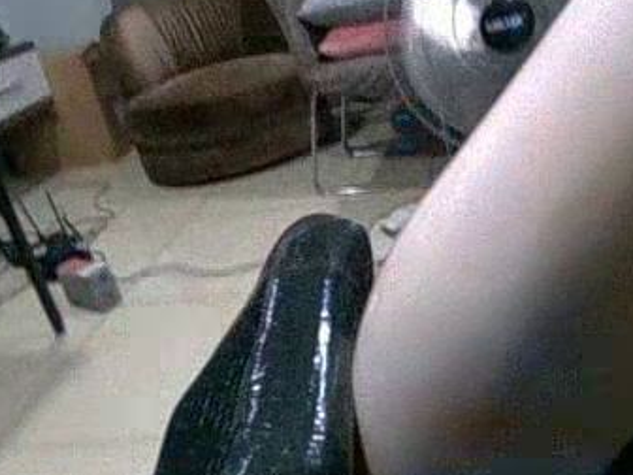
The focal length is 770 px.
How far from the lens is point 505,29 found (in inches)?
44.45

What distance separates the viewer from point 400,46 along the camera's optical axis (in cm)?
122.0

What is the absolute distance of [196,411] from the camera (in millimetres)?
63

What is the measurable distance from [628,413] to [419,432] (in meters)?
0.016

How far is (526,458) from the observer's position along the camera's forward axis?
5.9cm

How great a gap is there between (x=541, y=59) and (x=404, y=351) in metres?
0.025

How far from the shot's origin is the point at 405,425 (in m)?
0.060

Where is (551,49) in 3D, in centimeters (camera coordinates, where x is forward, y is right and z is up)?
(5.9, 1.9, 1.5)

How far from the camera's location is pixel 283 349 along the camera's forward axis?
0.213ft

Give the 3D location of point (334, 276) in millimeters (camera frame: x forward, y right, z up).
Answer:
(74, 2, -4)

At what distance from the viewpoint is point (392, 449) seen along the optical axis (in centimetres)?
6.2

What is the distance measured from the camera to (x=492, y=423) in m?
0.057

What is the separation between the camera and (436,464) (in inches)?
2.37

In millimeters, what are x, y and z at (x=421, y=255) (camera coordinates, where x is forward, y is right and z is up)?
(60, 8, -1)
